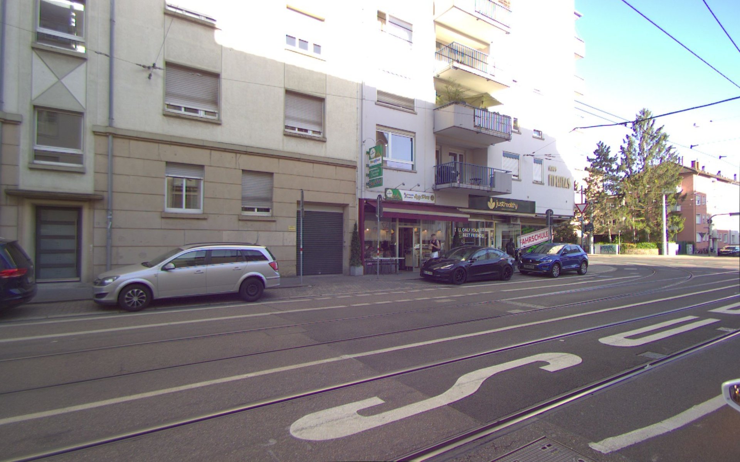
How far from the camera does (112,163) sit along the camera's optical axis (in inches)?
463

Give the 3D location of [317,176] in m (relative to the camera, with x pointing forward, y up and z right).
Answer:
(15.65, 2.25, -2.28)

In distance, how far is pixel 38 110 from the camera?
12.8 metres

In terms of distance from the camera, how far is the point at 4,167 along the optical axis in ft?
34.2

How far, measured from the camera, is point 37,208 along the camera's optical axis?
1120cm

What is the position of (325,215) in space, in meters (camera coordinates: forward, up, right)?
(16.26, 0.76, -2.01)

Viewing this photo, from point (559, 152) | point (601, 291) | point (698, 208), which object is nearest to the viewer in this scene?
point (601, 291)

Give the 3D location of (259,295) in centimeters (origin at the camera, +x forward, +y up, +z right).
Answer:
(1072, -167, -321)

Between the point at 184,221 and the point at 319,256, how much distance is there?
541 centimetres

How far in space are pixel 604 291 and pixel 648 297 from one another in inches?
44.0

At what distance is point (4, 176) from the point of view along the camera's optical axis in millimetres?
10425

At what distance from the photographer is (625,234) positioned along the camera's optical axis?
5918 centimetres

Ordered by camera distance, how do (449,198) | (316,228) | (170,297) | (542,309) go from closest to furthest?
(542,309) < (170,297) < (316,228) < (449,198)

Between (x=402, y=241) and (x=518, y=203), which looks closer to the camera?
(x=402, y=241)

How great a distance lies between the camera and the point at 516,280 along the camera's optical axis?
582 inches

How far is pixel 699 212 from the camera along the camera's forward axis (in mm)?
60254

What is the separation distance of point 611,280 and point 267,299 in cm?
1216

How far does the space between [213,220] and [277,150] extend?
11.4ft

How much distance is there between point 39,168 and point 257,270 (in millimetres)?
6951

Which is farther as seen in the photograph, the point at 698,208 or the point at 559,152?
the point at 698,208

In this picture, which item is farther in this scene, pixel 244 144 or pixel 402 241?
pixel 402 241

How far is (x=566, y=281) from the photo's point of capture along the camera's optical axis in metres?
13.8

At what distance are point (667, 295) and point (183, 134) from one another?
50.5 ft
